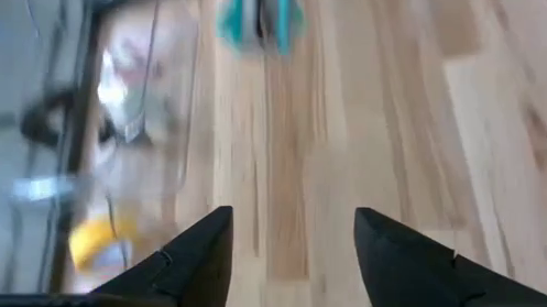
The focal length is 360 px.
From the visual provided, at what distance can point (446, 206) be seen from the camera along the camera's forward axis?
0.274 m

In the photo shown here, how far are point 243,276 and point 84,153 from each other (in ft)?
0.861

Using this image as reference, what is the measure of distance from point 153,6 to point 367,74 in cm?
31.4

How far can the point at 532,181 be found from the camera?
0.261 m

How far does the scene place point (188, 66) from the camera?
1.380 feet

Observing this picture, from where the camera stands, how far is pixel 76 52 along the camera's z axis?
1.555 ft

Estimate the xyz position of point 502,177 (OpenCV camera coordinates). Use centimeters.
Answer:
(17.0, 1.8, 26.8)

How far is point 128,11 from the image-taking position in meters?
0.498

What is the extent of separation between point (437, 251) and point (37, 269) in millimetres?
430

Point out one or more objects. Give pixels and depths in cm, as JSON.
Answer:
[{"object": "teal remover", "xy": [260, 11], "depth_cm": 14.8}]

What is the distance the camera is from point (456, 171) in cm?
28.1

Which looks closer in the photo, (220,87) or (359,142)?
(359,142)

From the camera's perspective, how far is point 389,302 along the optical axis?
0.272ft

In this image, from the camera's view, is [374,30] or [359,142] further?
[374,30]

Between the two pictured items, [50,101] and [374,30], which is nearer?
[374,30]

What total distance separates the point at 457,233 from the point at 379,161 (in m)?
0.081

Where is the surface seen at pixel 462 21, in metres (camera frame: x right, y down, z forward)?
(0.168, -0.117, 0.324)

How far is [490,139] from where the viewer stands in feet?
0.922
